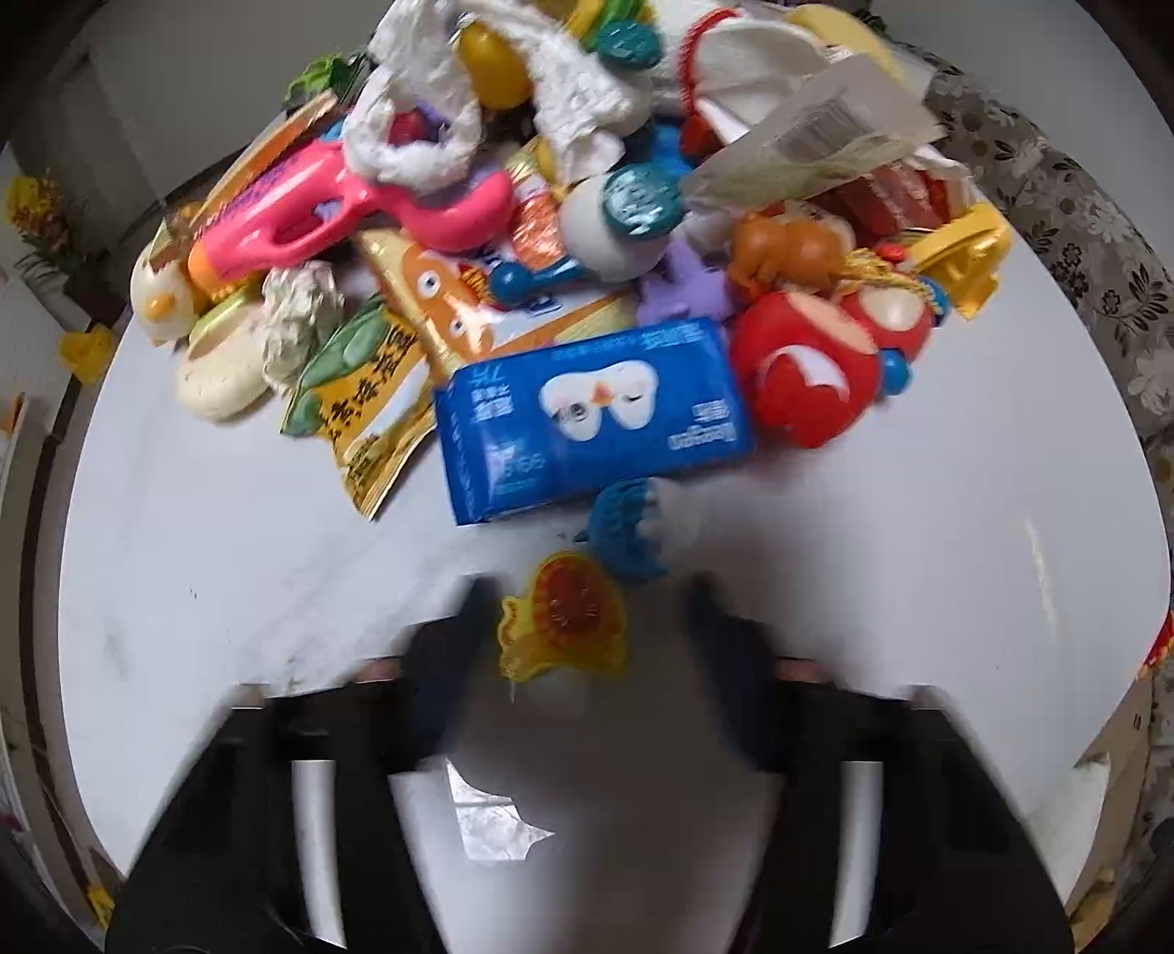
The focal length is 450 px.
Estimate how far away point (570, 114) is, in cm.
10.2
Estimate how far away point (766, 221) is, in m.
0.114
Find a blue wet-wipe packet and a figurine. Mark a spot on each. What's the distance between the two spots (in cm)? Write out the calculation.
Blue wet-wipe packet: pixel (532, 428), depth ≈ 11.2 cm
Figurine: pixel (572, 621), depth ≈ 10.0 cm
Offset in the image plane ≈ 4.6 cm
Depth offset = 11.2 − 10.0 = 1.2 cm
Distance = √(offset in the image plane² + depth offset²) = √(4.6² + 1.2²) = 4.8 cm
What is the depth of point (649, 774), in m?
0.108
